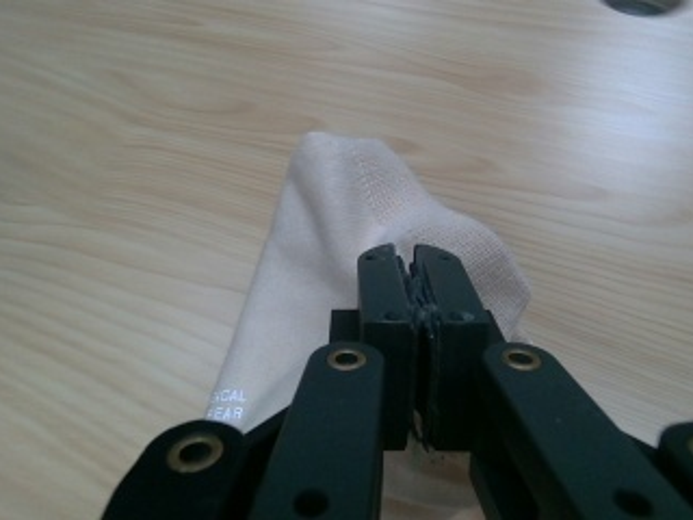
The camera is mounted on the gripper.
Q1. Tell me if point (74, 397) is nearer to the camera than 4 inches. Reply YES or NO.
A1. NO

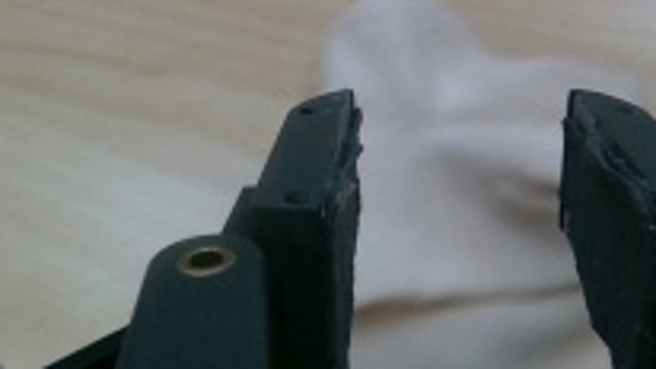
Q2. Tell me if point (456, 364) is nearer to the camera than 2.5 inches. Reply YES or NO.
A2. NO

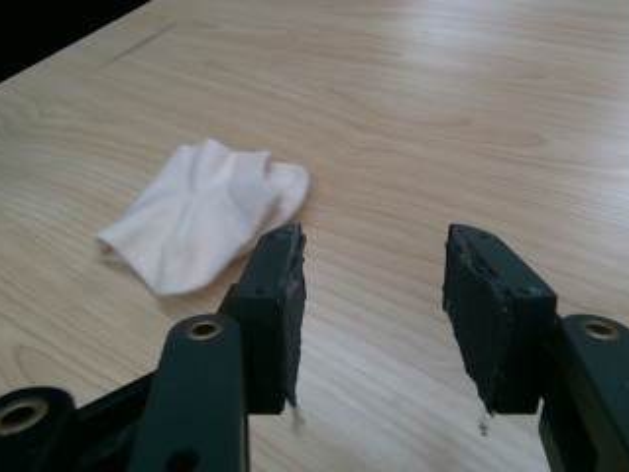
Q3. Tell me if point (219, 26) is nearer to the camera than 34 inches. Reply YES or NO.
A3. YES

